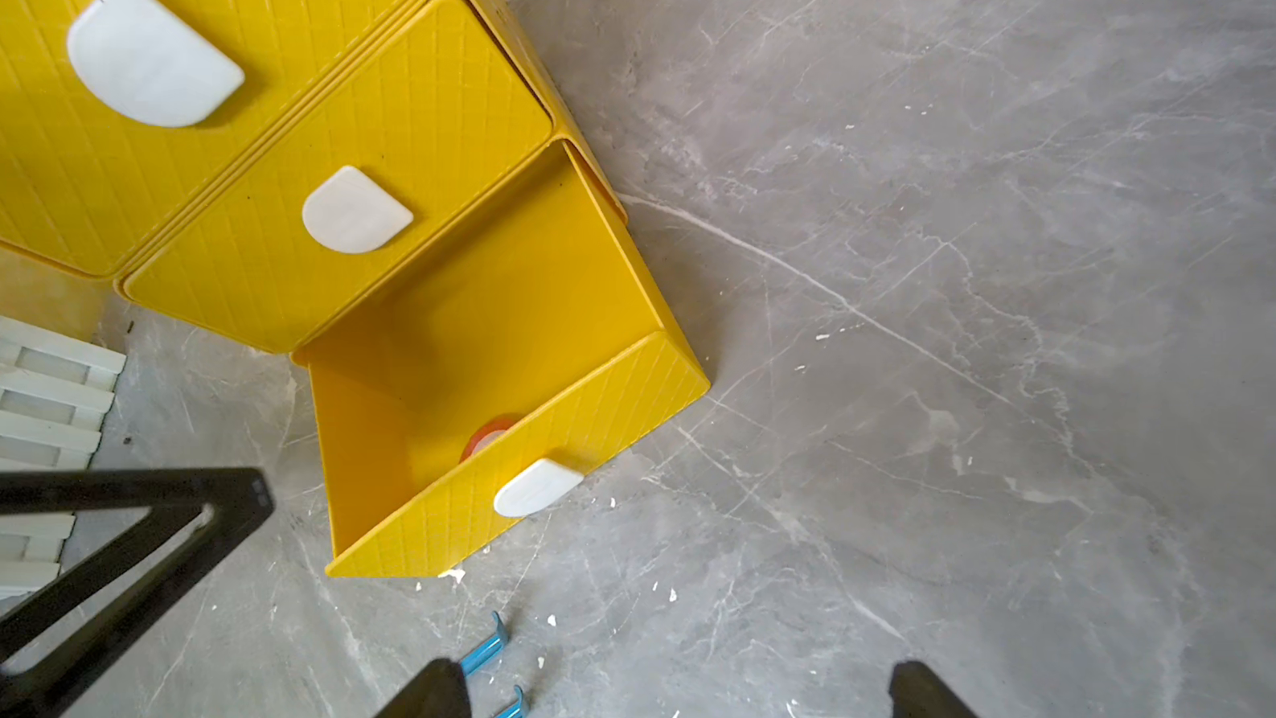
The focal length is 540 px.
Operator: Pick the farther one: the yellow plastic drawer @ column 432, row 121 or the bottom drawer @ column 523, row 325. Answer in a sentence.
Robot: In terms of distance to the camera, between the yellow plastic drawer @ column 432, row 121 and the bottom drawer @ column 523, row 325 the larger belongs to the bottom drawer.
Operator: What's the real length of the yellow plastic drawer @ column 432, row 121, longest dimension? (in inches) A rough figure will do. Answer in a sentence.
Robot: The object referred to as the yellow plastic drawer @ column 432, row 121 is roughly 7in long.
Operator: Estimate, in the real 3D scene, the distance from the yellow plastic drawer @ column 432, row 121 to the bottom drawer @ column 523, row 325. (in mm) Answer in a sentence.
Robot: The direct distance between the yellow plastic drawer @ column 432, row 121 and the bottom drawer @ column 523, row 325 works out to 121mm.
